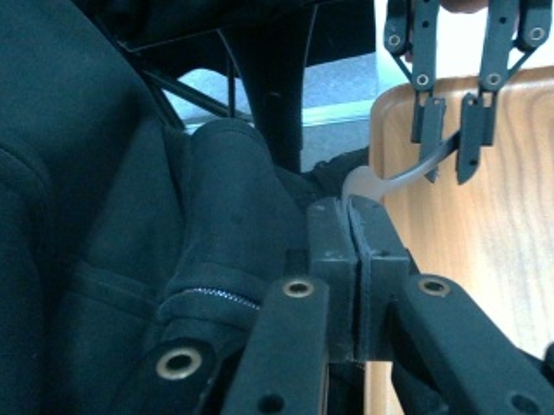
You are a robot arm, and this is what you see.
Prompt: Tell me the distance from the viewpoint to the spot at (x=430, y=223).
[A] 22.9 cm
[B] 41.4 cm
Response: A

Prompt: Tell me the distance between the camera and the spot at (x=222, y=194).
[A] 10.4 cm
[B] 15.3 cm
[C] 22.5 cm
Response: C

Prompt: How far back from the lens is the spot at (x=412, y=199)?
[A] 24.4 cm
[B] 40.1 cm
[C] 108.7 cm
[D] 66.0 cm
Response: A

Prompt: Farther one, the spot at (x=334, y=232) or the spot at (x=251, y=379)?
[A] the spot at (x=334, y=232)
[B] the spot at (x=251, y=379)
Response: A

Prompt: I'd like to know which is nearer the camera: the spot at (x=409, y=139) or the spot at (x=175, y=313).
[A] the spot at (x=175, y=313)
[B] the spot at (x=409, y=139)
Response: A

Prompt: What is the distance between the spot at (x=175, y=313) and the spot at (x=251, y=379), measured point to point?
[A] 13.7 cm
[B] 9.5 cm
Response: A

Prompt: Tell me the distance between the spot at (x=334, y=232) and the spot at (x=430, y=223).
[A] 15.8 cm
[B] 9.2 cm
Response: A

